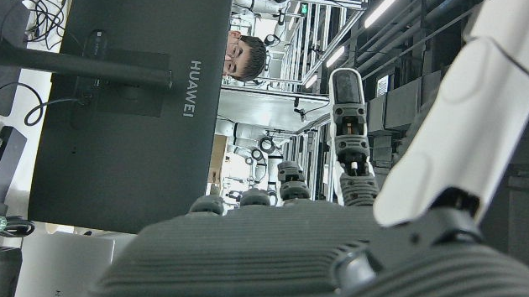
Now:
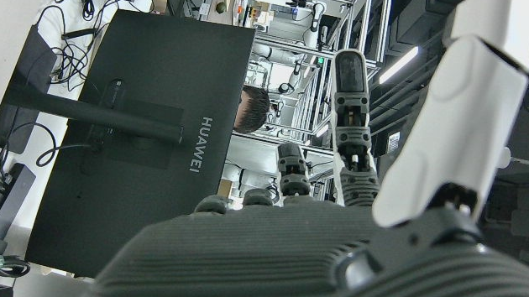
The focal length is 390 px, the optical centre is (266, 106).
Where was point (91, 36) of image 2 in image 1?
out of view
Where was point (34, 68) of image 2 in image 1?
[7, 24]
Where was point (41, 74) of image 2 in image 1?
[16, 30]
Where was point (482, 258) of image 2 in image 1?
on the gripper
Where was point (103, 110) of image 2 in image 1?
[86, 60]
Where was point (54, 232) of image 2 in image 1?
[53, 190]
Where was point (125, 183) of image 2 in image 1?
[119, 134]
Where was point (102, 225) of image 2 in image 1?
[101, 177]
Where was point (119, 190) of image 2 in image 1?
[114, 142]
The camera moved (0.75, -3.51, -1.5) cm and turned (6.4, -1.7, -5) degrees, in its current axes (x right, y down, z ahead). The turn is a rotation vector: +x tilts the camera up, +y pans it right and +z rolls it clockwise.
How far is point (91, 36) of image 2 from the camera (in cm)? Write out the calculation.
Match in image 1: out of view, so can't triangulate
Estimated depth ~ 99.4 cm
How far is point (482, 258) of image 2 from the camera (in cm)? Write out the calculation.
Match in image 1: it moves with the camera, so can't triangulate
Estimated depth ~ 7.4 cm
